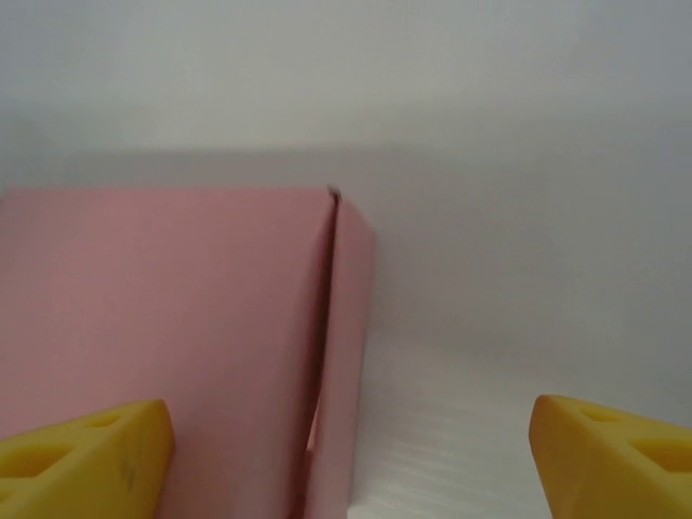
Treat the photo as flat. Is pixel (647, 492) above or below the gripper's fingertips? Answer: below
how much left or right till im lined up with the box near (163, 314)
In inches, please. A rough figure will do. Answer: left 2 in
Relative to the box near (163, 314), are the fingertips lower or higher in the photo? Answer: lower
